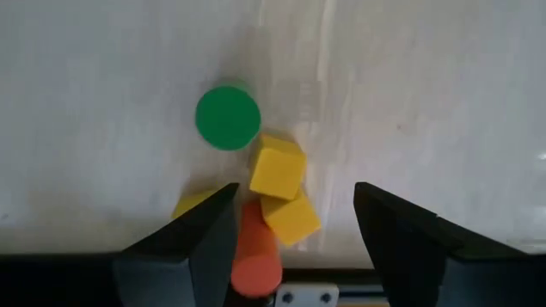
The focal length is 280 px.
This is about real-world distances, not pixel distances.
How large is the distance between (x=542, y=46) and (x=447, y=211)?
13.5cm

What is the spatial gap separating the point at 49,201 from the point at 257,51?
17.8 cm

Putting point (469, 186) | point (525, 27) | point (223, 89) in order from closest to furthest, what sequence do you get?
point (223, 89) → point (525, 27) → point (469, 186)

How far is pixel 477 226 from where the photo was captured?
23.7 cm

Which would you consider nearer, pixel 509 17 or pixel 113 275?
pixel 113 275

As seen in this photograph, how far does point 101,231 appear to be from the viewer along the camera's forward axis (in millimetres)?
202

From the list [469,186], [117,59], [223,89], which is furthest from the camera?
[469,186]

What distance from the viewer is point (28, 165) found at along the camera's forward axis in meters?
0.184

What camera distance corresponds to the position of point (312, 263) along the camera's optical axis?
230mm

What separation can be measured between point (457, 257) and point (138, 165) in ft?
0.619

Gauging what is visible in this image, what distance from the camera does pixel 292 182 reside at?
0.172 m

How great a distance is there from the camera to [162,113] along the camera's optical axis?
7.22 inches

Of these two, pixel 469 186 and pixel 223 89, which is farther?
pixel 469 186

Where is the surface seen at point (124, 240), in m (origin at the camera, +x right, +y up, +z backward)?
(-0.111, -0.065, -0.206)

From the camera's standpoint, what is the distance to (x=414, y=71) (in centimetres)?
19.4

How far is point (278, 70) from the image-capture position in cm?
18.4

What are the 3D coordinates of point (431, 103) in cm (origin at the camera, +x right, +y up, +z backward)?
(11.4, 3.6, -20.1)

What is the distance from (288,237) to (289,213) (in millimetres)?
18

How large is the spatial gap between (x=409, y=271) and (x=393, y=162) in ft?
0.497

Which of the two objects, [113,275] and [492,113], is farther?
[492,113]

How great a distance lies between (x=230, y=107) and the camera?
0.428 feet

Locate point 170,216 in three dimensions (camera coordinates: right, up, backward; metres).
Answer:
(-0.076, -0.046, -0.205)

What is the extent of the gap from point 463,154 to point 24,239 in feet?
1.094
